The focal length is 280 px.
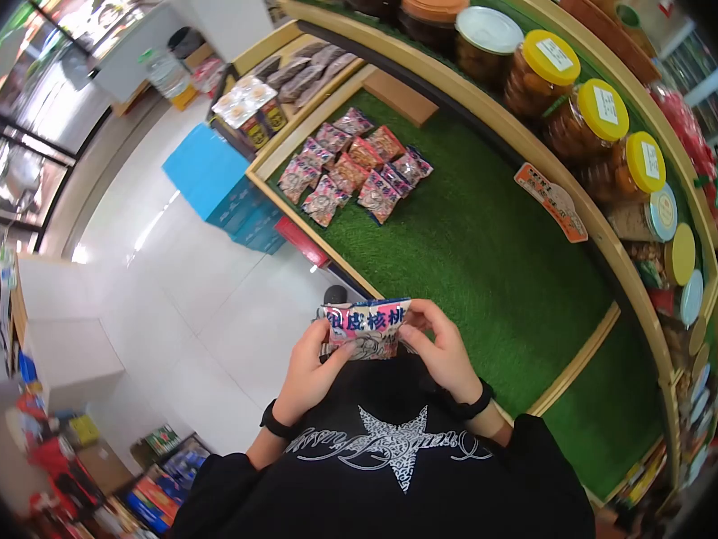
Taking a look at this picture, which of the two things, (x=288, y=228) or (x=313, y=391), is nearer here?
(x=313, y=391)

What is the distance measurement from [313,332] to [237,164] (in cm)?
67.6

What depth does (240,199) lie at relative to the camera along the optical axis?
2.753 ft

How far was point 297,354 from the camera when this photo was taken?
0.309m

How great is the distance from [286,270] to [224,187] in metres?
0.705

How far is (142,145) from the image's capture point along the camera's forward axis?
1.441 meters

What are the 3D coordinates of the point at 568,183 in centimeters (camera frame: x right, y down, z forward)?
(29.8, -11.9, 29.1)

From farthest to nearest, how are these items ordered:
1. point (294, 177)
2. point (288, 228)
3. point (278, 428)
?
1. point (288, 228)
2. point (294, 177)
3. point (278, 428)

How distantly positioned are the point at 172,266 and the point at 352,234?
147.8 cm

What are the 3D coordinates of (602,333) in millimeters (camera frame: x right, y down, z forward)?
(812, 218, 624)

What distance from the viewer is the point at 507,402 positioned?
718mm

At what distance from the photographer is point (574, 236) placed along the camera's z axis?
0.340m

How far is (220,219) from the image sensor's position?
823mm

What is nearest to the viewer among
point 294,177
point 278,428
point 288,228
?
point 278,428

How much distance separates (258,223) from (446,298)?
749 mm

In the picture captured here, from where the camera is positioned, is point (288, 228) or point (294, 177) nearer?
point (294, 177)

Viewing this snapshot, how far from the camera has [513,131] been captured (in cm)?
31.6

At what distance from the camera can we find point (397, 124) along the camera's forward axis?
28.64 inches

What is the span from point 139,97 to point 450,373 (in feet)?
9.760

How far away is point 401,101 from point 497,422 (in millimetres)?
799

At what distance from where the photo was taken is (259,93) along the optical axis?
60.4 cm

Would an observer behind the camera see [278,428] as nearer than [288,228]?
Yes

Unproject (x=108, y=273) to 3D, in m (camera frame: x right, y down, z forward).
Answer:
(-1.937, 0.045, 1.470)
